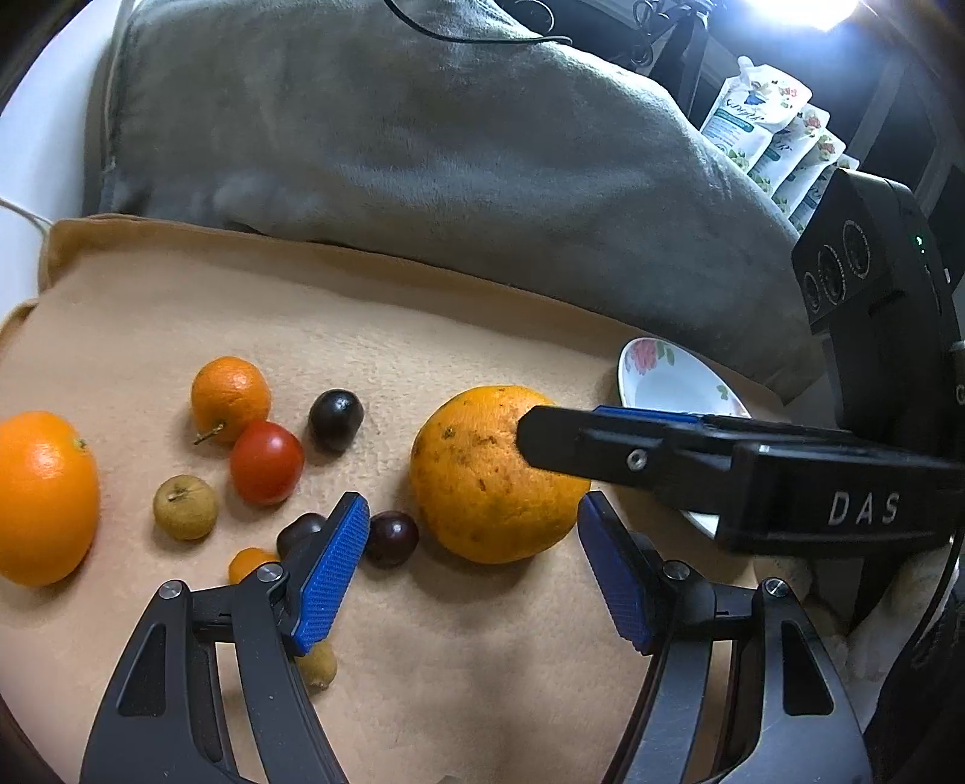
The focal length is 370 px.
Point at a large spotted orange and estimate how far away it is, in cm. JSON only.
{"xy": [492, 474], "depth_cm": 12.3}
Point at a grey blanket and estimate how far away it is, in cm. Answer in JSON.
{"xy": [421, 151], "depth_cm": 17.2}
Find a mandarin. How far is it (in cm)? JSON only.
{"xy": [231, 392], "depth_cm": 12.4}
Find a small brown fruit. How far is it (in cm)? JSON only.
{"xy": [185, 506], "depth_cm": 9.9}
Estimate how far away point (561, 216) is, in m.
0.200
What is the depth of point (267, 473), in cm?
12.1
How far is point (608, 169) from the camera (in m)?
0.184
